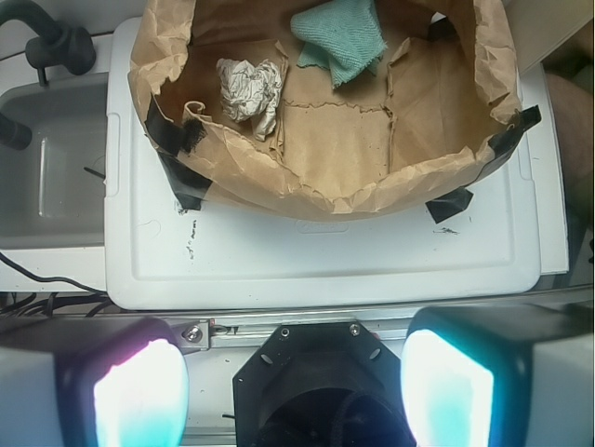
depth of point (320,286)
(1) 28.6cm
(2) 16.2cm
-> (1)
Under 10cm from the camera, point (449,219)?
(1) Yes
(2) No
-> (2)
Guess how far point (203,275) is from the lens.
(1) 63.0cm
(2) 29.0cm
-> (2)
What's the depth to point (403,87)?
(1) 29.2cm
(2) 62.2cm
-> (1)
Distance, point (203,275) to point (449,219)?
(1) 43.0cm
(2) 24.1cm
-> (2)
